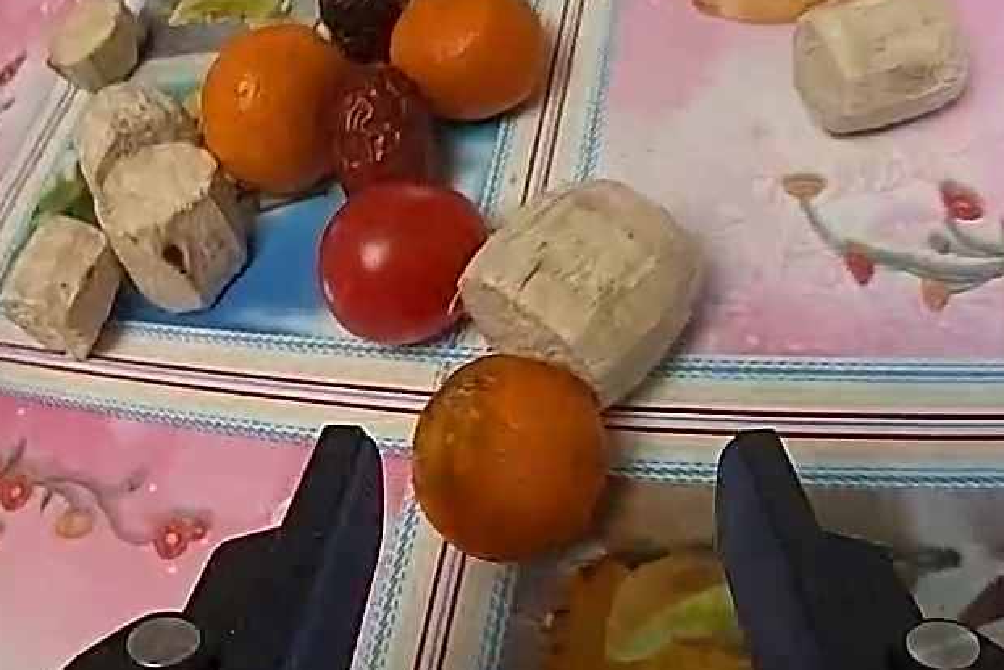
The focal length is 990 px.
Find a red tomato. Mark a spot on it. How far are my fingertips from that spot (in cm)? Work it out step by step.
Where the fingertips would meet: pixel (550, 466), depth ≈ 12.9 cm
Red tomato: pixel (391, 255), depth ≈ 17.1 cm
Ahead = object depth - fingertip depth = 17.1 - 12.9 = 4.2 cm
Right of the fingertips ≈ -2.7 cm
Down from the fingertips ≈ -2.6 cm
Straight-line distance = sqrt(ahead^2 + right^2 + down^2) = sqrt(4.2^2 + (-2.7)^2 + (-2.6)^2) = 5.6 cm
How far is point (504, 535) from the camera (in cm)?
14.2
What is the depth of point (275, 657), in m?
0.076
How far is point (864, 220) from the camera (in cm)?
18.3
